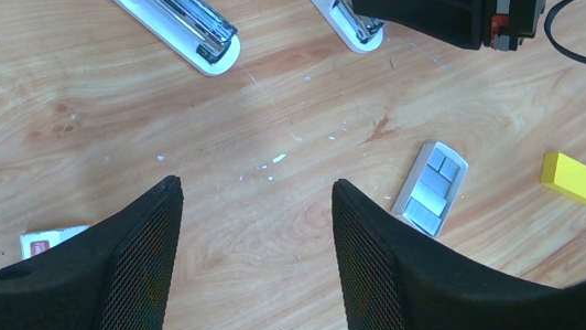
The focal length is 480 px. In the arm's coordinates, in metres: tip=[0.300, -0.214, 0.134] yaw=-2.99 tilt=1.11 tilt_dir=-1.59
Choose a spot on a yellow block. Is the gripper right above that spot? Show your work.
Yellow block: at (568, 177)
Spot straight below the gripper: (185, 202)
Offset right in the image ≈ 0.280 m
Offset up in the image ≈ 0.027 m
Image right, in the arm's axes = (cos(yaw), sin(yaw)) = (cos(-2.99), sin(-2.99)) = (-0.989, -0.151)
Image up, in the arm's axes = (-sin(yaw), cos(yaw)) = (0.151, -0.989)
Move = offset right · image right + offset up · image up = 0.280 · (-0.989, -0.151) + 0.027 · (0.151, -0.989) = (-0.273, -0.069) m
New position = tip + move = (0.300, -0.214) + (-0.273, -0.069) = (0.027, -0.283) m
Distance to move = √((-0.273)² + (-0.069)²) = 0.282 m
Lined up (within 0.02 m)? 0.282 ≥ 0.02, so no
